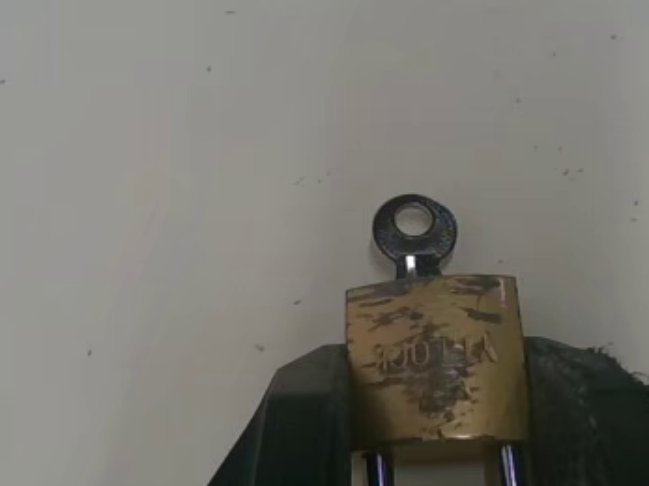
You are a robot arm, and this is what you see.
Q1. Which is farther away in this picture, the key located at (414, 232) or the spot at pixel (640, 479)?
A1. That's the key located at (414, 232).

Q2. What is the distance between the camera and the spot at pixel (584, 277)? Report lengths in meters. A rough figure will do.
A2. Estimated at 0.10 meters.

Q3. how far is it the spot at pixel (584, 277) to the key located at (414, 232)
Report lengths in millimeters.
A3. That's roughly 26 millimeters.

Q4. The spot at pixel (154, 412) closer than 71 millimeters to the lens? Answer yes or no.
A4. No.

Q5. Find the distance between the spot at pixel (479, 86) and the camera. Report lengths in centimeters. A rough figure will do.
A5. Estimated at 12 centimeters.

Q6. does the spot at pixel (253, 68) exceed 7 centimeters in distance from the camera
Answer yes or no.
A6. Yes.

